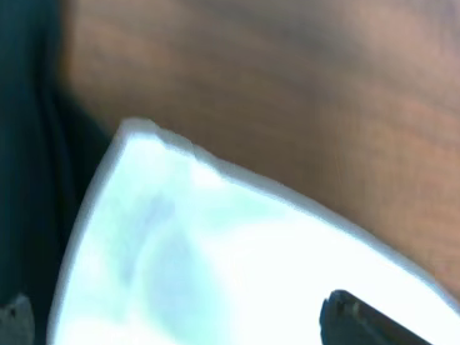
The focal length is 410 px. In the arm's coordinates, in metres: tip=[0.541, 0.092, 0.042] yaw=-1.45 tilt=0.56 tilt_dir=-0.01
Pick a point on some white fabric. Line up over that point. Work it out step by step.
White fabric: pixel (209, 258)
Spot straight below the gripper: (164, 282)
Error right in the picture ≈ 0.015 m
Error up in the picture ≈ 0.007 m
Picture right, in the arm's axes = (cos(yaw), sin(yaw)) = (cos(-1.45), sin(-1.45)) = (0.121, -0.993)
Picture up, in the arm's axes = (-sin(yaw), cos(yaw)) = (0.993, 0.121)
Move = error right × picture right + error up × picture up = 0.015 × (0.121, -0.993) + 0.007 × (0.993, 0.121) = (0.009, -0.014) m
Target = tip + move = (0.541, 0.092) + (0.009, -0.014) = (0.550, 0.078) m
Length of the move = √(0.009² + (-0.014)²) = 0.017 m
Lined up before the move (within 0.02 m)? 0.017 < 0.02, so yes
